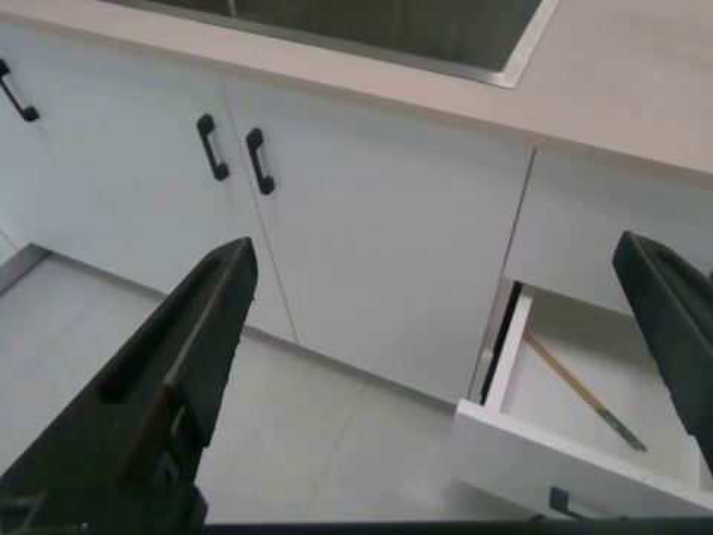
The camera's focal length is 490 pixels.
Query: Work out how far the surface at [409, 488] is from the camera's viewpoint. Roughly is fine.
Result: 100 cm
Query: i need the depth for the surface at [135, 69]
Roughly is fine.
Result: 67 cm
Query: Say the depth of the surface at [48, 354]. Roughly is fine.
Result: 123 cm
